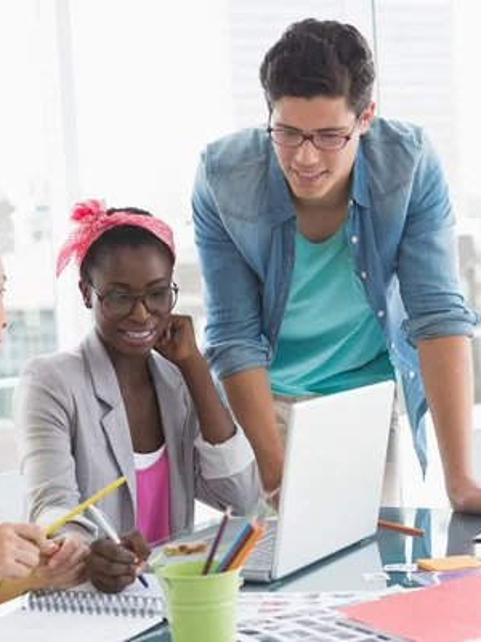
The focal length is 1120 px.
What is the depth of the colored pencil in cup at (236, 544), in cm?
102.2
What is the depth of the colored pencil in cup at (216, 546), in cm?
101.6
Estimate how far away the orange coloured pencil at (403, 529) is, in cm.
164.0
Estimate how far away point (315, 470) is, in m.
1.47
